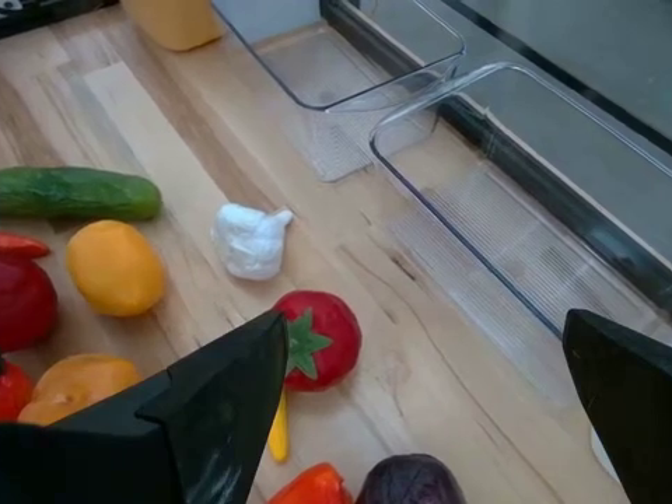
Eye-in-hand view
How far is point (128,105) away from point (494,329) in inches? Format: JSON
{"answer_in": 16.4}
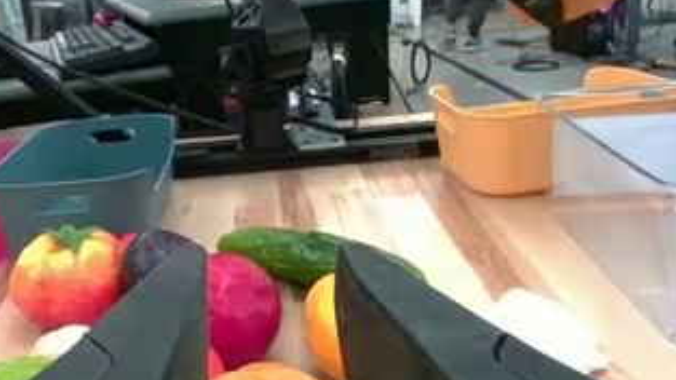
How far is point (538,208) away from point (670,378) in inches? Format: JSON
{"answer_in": 9.5}
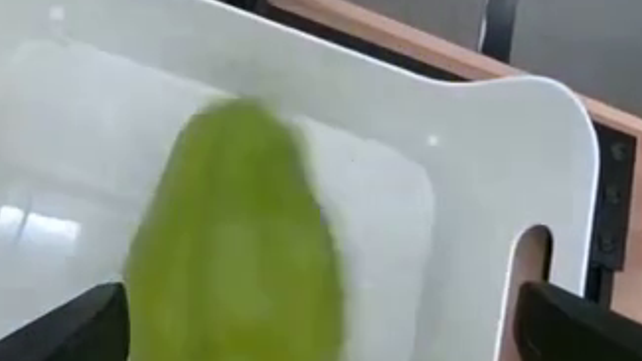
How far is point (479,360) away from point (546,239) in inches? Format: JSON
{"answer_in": 1.8}
